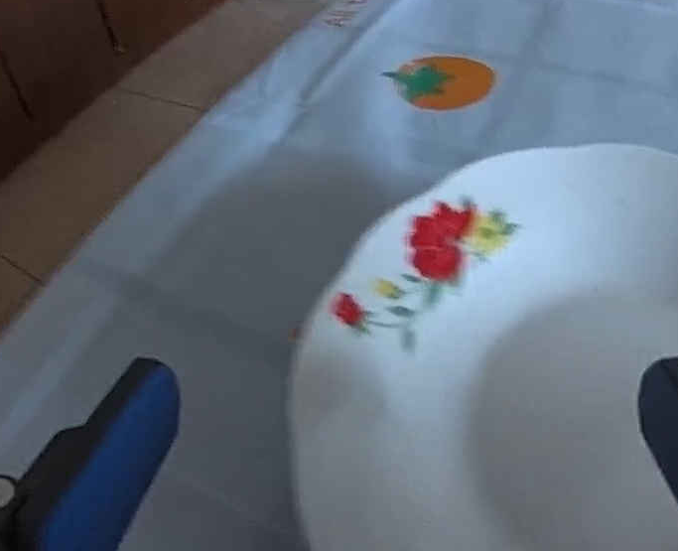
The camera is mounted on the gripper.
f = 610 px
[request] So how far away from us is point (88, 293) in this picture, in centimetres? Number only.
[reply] 23.5
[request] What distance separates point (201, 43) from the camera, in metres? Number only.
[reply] 2.077
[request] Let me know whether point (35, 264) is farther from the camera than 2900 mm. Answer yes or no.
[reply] no
